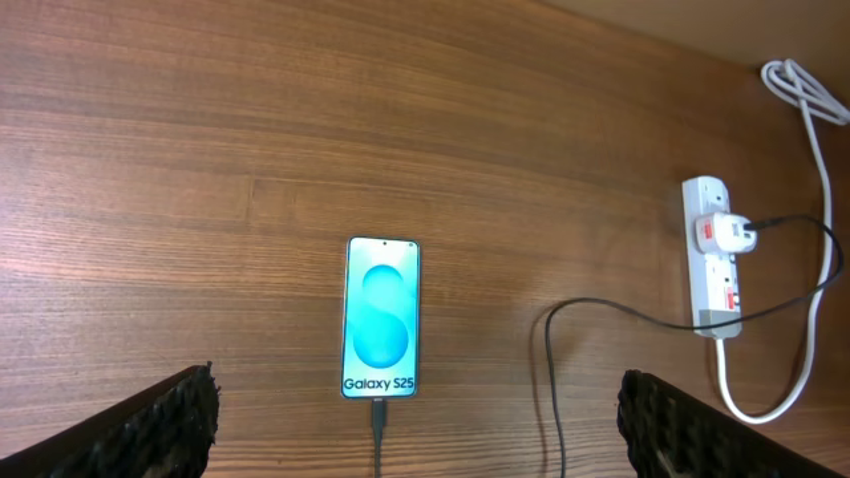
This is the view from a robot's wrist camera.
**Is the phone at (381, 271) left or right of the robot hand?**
left

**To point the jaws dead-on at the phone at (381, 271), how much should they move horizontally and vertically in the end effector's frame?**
left: 0.041 m, then down: 0.134 m

